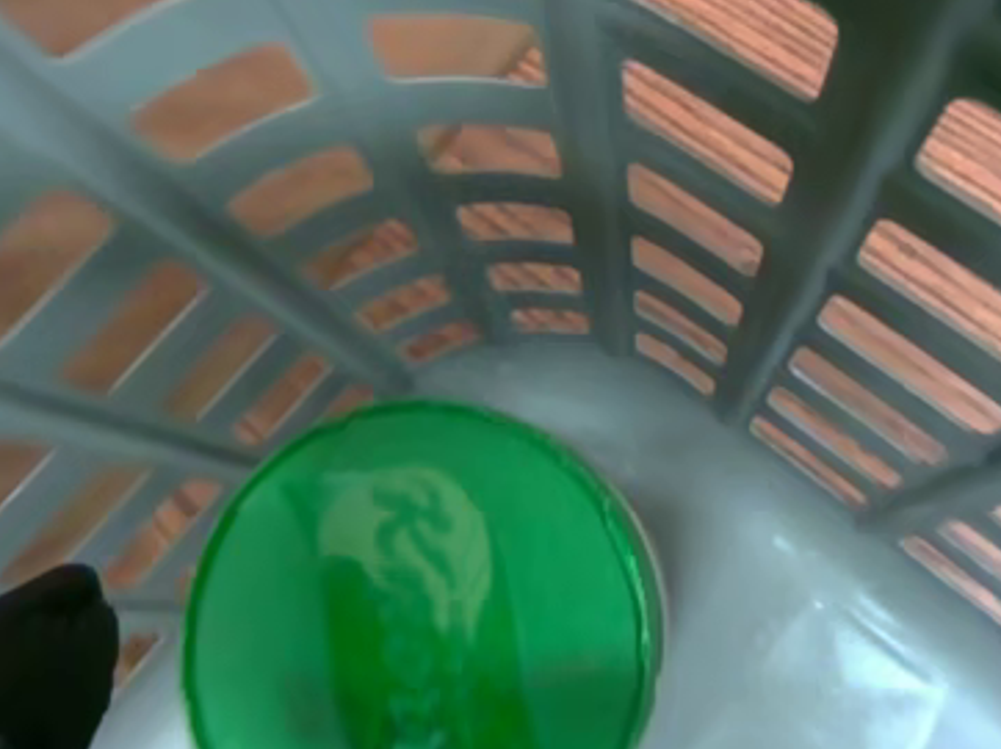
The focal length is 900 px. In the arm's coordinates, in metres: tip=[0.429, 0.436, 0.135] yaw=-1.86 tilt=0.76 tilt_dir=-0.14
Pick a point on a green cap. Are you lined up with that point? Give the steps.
Green cap: pixel (424, 634)
Where the gripper would land if lowered vertically: (576, 611)
Error right in the image ≈ -0.021 m
Error up in the image ≈ -0.003 m
Image right, in the arm's axes = (cos(yaw), sin(yaw)) = (cos(-1.86), sin(-1.86)) = (-0.285, -0.958)
Image up, in the arm's axes = (-sin(yaw), cos(yaw)) = (0.958, -0.285)
Move = error right × image right + error up × image up = -0.021 × (-0.285, -0.958) + (-0.003) × (0.958, -0.285) = (0.003, 0.021) m
New position = tip + move = (0.429, 0.436) + (0.003, 0.021) = (0.432, 0.457) m
Length of the move = √(0.003² + 0.021²) = 0.021 m
Lined up (within 0.02 m)? 0.021 ≥ 0.02, so no
